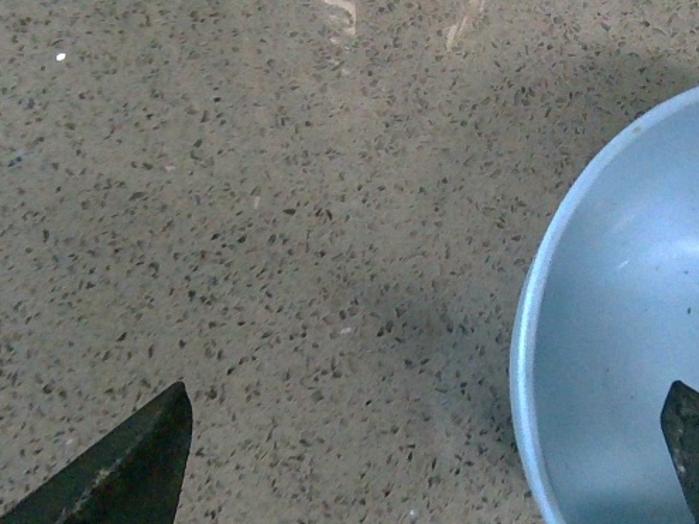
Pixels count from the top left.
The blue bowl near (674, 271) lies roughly 11 centimeters from the fingertips.
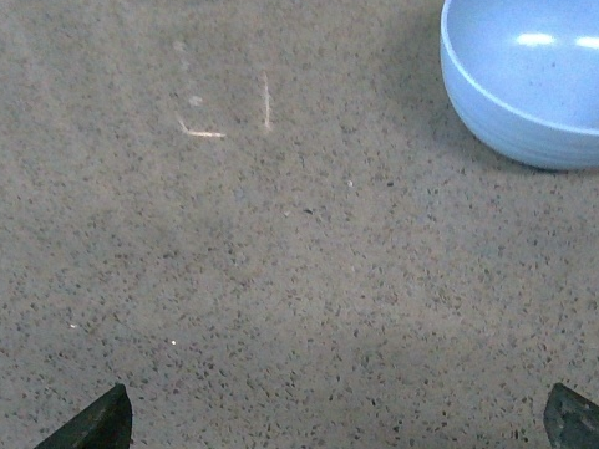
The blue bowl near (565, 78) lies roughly 28 centimeters from the fingertips.
